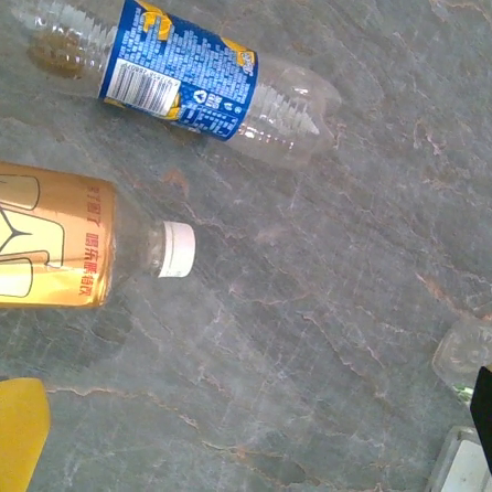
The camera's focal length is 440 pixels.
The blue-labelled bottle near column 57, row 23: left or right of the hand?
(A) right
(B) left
B

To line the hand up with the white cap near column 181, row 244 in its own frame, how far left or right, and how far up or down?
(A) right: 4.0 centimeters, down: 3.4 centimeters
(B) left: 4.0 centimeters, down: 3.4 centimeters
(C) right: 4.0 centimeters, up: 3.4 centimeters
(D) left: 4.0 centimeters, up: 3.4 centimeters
B

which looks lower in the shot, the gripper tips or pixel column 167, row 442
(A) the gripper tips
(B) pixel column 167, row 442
B

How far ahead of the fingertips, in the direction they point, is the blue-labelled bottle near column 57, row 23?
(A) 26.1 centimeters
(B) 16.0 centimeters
B

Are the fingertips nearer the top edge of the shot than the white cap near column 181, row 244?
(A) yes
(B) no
B

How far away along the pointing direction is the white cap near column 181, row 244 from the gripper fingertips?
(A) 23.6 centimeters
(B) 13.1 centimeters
B

